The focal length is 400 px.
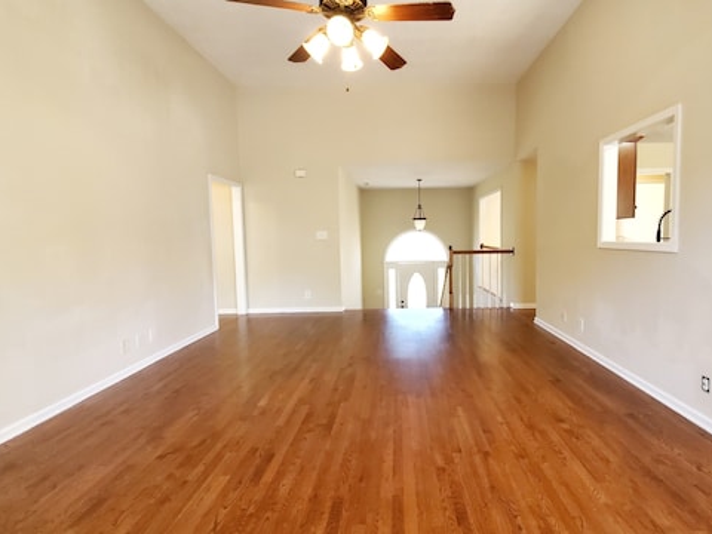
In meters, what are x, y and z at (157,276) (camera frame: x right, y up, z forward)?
(-1.99, -0.10, 4.33)

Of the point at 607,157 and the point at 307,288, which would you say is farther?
the point at 307,288

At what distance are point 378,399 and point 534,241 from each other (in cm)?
430

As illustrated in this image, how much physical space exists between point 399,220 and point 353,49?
7684 mm

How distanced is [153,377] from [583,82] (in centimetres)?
500

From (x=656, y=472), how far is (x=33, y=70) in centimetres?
453

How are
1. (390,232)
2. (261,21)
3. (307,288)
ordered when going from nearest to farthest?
1. (261,21)
2. (307,288)
3. (390,232)

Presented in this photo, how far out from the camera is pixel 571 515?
164 centimetres

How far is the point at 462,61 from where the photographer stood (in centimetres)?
519

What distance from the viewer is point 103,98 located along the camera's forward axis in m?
3.59

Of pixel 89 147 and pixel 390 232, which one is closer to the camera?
pixel 89 147

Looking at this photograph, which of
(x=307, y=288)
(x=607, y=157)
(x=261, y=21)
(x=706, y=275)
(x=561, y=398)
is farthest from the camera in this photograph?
(x=307, y=288)

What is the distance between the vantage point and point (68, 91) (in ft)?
10.7

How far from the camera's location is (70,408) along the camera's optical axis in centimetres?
317

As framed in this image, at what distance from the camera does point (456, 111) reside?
606cm

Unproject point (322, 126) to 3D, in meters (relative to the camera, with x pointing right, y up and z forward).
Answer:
(-0.48, 2.19, 6.30)

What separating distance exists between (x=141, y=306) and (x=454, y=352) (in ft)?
10.2

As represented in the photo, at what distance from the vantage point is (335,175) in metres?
6.35

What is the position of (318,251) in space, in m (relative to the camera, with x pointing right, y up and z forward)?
(-0.56, 0.25, 6.48)

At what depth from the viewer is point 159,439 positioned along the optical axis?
2.61m

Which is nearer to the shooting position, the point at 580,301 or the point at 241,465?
the point at 241,465

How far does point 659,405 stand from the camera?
2.57 metres

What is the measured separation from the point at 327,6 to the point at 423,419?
2800 millimetres
